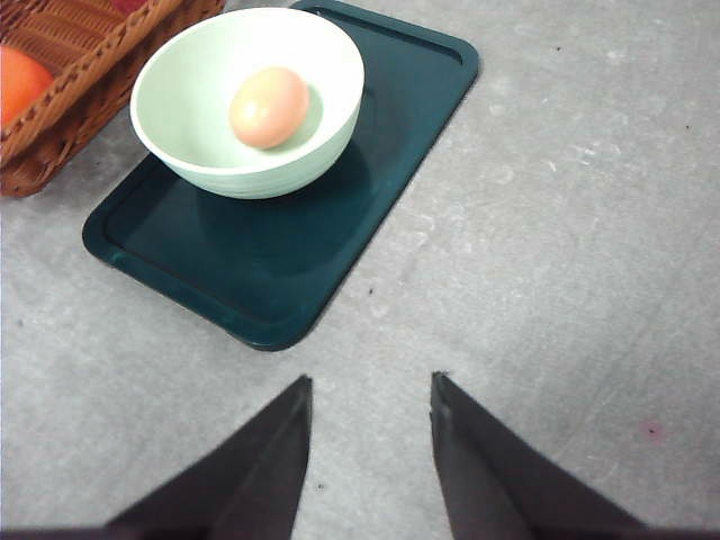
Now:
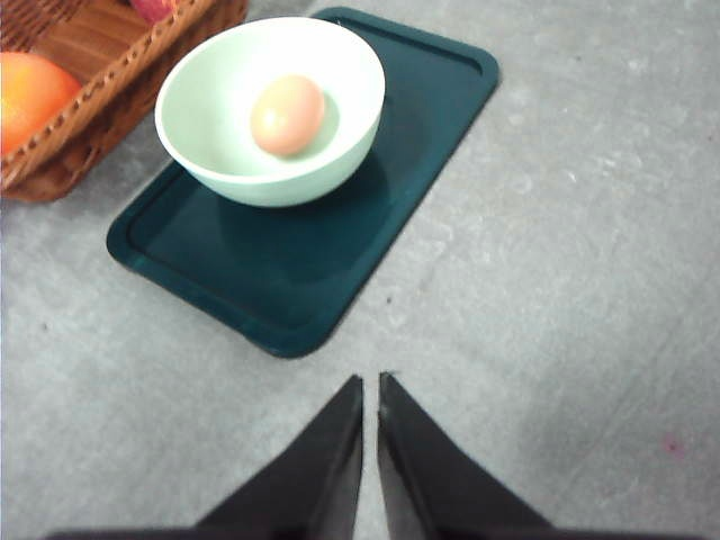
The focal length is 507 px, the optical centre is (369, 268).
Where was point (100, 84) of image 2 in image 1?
[74, 76]
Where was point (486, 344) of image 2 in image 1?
[468, 334]
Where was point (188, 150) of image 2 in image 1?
[164, 142]
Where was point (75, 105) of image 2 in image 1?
[48, 97]
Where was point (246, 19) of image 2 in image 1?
[225, 9]
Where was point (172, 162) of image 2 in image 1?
[149, 154]
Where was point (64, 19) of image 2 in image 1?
[36, 10]
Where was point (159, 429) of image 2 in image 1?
[139, 424]
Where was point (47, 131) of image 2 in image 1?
[19, 123]
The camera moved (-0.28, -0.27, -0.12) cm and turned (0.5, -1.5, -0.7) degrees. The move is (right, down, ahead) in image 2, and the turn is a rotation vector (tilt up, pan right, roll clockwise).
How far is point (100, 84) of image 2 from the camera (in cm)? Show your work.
Match in image 1: (74, 76)
Lens distortion: small
Corrected for the turn = (74, 76) rotated by (-0.5, 1.5, 0.7) degrees = (95, 80)
Parallax in x = 95 - 100 = -5 px, too small to triangulate
Estimated depth: about 31.2 cm
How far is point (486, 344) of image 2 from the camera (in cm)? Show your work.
Match in image 1: (468, 334)
Lens distortion: small
Corrected for the turn = (468, 334) rotated by (-0.5, 1.5, 0.7) degrees = (481, 340)
Parallax in x = 481 - 486 = -5 px, too small to triangulate
Estimated depth: about 27.8 cm
